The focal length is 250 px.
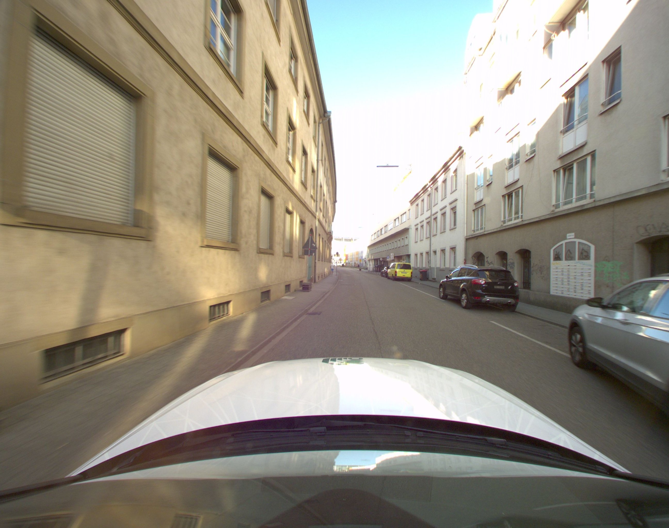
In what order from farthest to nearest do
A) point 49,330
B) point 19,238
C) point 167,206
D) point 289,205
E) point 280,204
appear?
point 289,205
point 280,204
point 167,206
point 49,330
point 19,238

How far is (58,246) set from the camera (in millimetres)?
2875

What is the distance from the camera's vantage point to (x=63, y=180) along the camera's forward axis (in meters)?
3.09

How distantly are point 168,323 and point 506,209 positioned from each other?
14546mm

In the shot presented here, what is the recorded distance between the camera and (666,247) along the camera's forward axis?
245 inches

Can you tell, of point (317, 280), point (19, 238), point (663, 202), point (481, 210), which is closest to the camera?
point (19, 238)

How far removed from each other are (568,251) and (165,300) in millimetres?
11973

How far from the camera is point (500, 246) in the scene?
13.0m

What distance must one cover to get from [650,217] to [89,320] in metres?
11.5

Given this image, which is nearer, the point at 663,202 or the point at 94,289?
the point at 94,289

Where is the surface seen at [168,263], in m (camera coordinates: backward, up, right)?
(-4.48, -0.03, -3.05)

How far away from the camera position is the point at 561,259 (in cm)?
898

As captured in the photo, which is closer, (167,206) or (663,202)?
(167,206)

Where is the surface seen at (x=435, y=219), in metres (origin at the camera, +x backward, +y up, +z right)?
(-24.30, 4.18, 9.34)

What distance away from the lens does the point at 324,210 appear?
24829 millimetres

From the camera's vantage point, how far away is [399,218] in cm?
3858

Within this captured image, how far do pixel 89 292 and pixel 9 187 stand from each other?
4.39 feet

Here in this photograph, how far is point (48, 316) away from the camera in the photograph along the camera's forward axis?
2.79 metres

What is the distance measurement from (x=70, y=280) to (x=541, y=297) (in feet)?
43.5

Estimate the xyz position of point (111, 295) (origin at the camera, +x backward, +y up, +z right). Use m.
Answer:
(-3.47, -0.45, -3.16)

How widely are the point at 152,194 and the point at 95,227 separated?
1075 mm

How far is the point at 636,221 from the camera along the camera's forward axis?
6.60 m

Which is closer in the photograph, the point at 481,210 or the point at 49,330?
the point at 49,330
